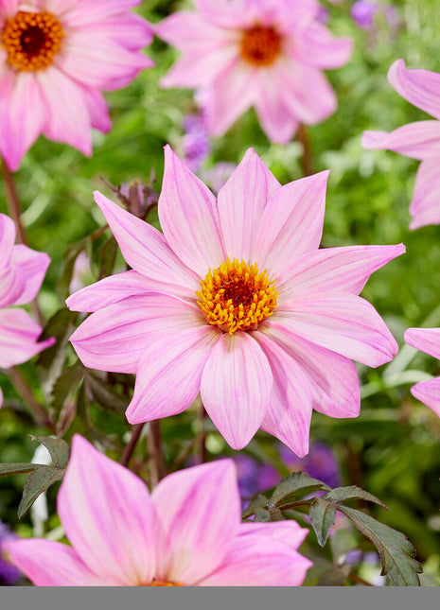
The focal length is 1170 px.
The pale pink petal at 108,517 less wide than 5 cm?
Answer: yes
